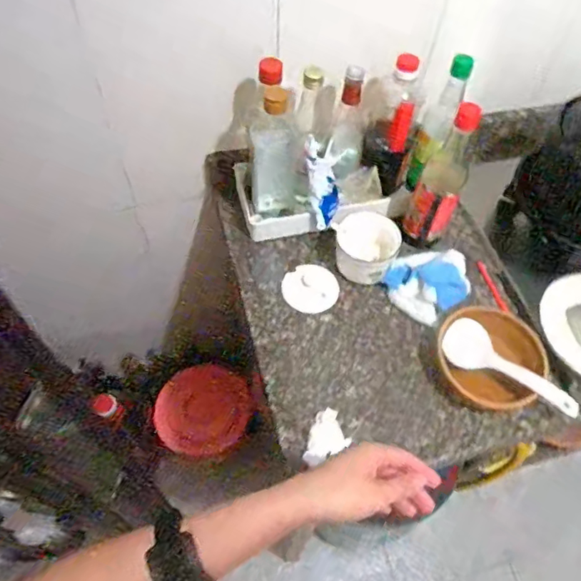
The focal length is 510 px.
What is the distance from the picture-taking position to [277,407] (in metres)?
0.674

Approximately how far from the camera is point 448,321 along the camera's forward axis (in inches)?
27.90

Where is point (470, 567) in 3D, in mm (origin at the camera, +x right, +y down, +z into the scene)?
(453, 698, 1284)

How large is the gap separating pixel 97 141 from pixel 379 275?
452 mm

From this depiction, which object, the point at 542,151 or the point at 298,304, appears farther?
the point at 542,151

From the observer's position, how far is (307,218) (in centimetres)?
79.7

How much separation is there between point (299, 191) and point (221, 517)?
51.2cm

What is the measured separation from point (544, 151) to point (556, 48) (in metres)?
0.181

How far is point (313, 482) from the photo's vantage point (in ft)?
1.407

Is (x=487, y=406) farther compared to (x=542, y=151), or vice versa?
(x=542, y=151)

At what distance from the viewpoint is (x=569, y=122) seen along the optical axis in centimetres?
79.8

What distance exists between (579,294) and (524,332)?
0.115m

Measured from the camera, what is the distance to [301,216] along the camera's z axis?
2.616 ft

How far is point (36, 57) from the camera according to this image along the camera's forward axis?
0.632 m

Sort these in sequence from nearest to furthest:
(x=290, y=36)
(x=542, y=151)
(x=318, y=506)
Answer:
(x=318, y=506) → (x=290, y=36) → (x=542, y=151)

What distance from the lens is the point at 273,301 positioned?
0.765 meters

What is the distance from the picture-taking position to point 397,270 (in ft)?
2.559

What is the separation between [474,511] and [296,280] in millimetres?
935

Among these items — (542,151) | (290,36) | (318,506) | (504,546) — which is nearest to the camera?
(318,506)

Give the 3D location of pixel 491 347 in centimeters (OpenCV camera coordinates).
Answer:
(27.9, 7.9, 69.8)

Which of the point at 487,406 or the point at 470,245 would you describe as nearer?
the point at 487,406

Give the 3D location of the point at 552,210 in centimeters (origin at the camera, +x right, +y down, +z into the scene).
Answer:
(44.9, -13.6, 85.1)

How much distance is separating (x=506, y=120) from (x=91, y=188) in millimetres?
726
